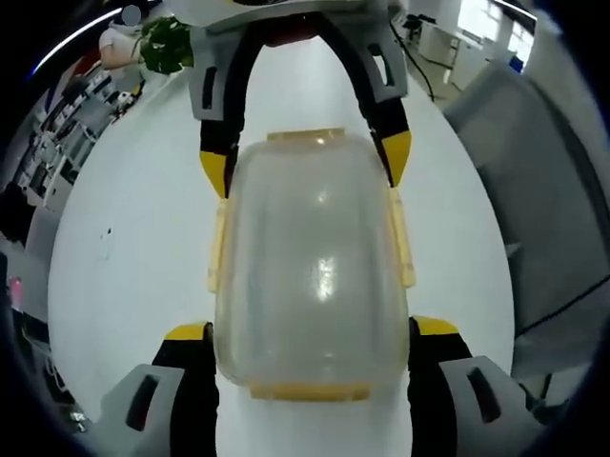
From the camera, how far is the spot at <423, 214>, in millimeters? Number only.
191
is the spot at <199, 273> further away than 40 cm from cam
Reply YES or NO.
NO.
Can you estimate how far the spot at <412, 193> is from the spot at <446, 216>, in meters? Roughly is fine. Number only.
0.05
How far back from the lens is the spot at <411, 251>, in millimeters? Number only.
177
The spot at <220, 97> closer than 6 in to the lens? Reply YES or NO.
YES.
